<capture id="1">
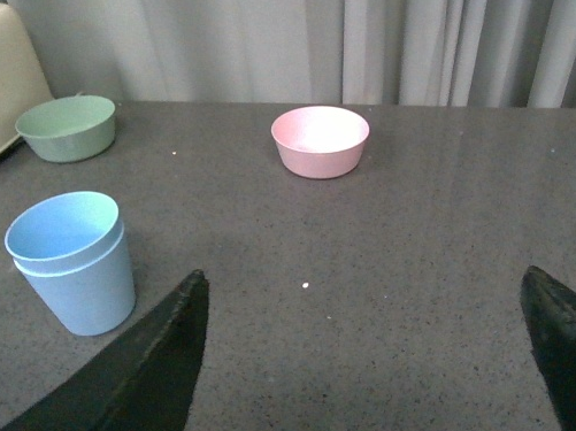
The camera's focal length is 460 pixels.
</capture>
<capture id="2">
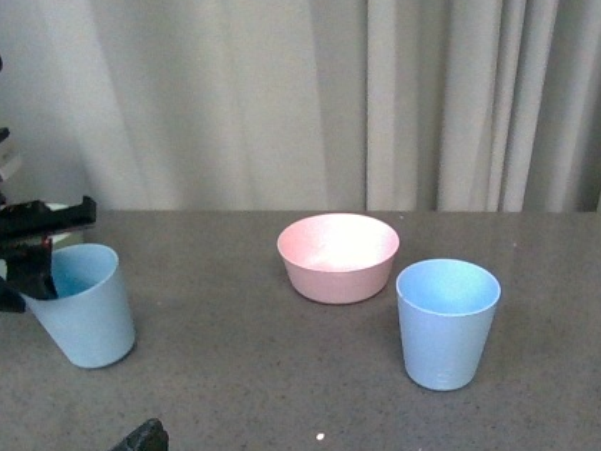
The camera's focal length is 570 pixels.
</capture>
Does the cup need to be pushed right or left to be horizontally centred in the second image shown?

left

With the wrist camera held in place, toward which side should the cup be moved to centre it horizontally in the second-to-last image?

right

